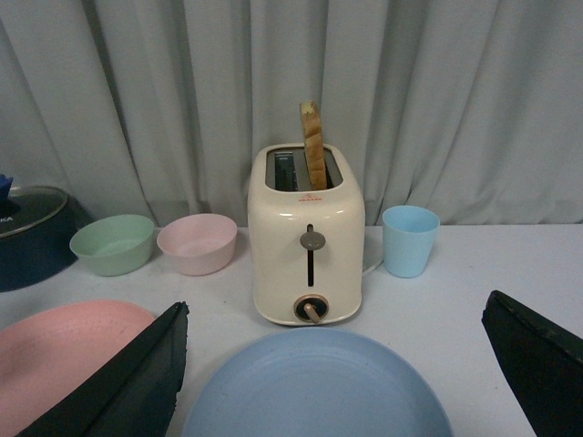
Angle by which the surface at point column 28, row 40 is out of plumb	4 degrees
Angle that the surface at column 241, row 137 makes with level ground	84 degrees
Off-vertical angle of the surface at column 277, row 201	82 degrees
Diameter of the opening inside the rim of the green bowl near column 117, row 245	10 centimetres
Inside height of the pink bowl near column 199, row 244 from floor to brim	4 centimetres
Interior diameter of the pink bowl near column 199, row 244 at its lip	11 centimetres
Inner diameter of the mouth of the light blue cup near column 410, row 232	6 centimetres
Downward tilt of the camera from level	30 degrees
